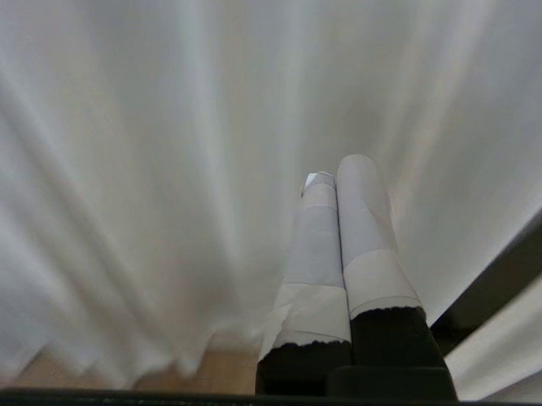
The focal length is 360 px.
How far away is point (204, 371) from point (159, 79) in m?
0.93

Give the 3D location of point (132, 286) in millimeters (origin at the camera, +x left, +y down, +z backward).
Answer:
(257, 159, -712)

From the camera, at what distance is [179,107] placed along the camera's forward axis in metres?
0.42

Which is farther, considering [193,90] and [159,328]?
[159,328]

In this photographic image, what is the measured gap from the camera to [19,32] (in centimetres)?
35.3

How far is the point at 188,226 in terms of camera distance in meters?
0.60

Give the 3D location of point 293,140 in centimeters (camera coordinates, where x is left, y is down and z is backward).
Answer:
(-2.8, -7.4, -43.4)

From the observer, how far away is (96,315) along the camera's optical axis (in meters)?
0.74

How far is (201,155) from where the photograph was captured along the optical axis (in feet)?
1.56

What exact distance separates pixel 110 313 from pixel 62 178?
378 mm

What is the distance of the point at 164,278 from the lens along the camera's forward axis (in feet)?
2.40

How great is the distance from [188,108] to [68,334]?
64.6 centimetres

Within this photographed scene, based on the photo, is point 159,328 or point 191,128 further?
point 159,328

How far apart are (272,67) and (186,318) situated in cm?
68.0

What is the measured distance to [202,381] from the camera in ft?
3.50

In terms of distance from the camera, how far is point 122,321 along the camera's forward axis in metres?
0.81

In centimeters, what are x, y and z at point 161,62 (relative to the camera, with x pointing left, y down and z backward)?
(10.8, -14.0, -37.6)

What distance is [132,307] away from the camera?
0.79m

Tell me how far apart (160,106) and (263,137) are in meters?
0.12

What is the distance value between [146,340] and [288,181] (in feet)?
2.18
